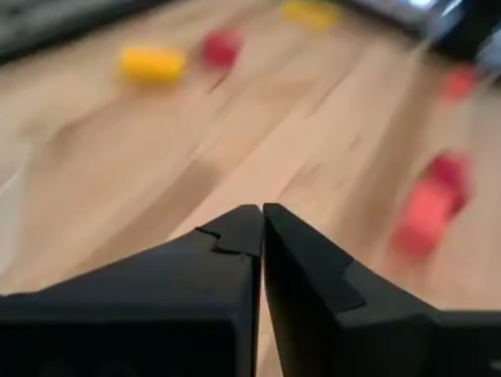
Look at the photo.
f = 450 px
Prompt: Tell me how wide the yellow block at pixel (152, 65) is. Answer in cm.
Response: 3 cm wide.

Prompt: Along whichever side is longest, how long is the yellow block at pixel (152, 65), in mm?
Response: Estimated 60 mm.

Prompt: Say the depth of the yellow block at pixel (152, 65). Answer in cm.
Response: Roughly 43 cm.

